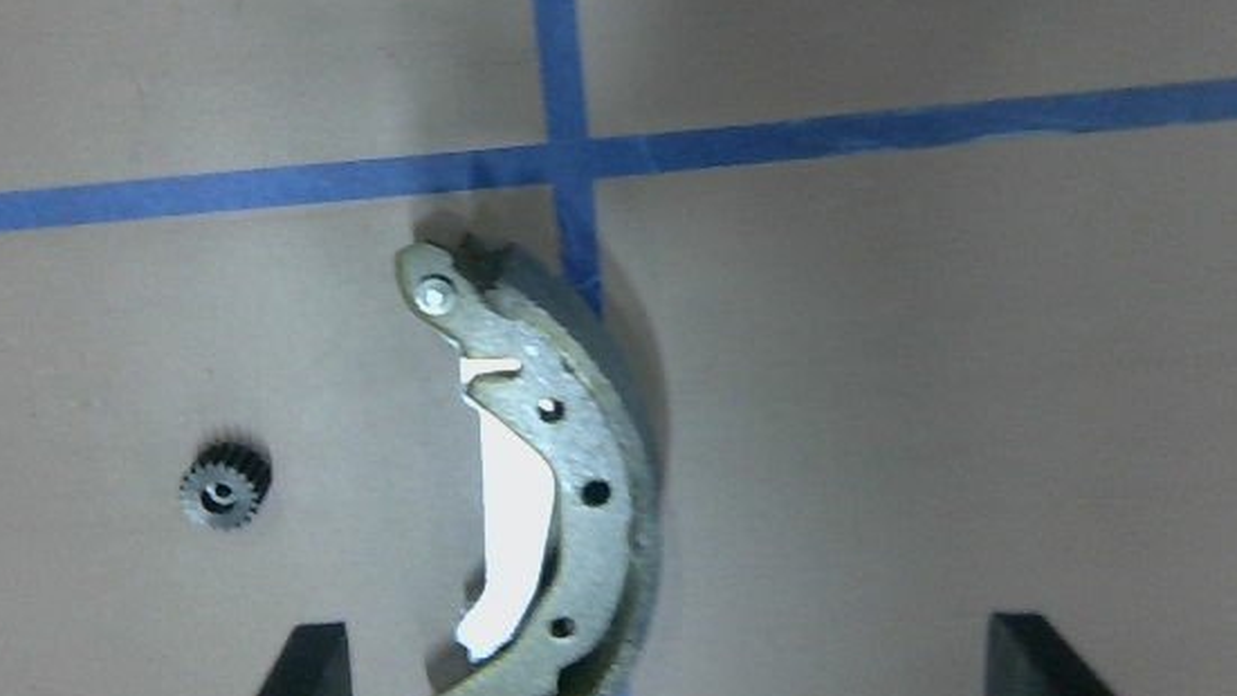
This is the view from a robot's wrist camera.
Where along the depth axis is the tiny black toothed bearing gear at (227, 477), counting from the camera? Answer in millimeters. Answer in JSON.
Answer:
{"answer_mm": 272}
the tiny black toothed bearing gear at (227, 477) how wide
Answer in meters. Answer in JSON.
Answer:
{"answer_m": 0.020}
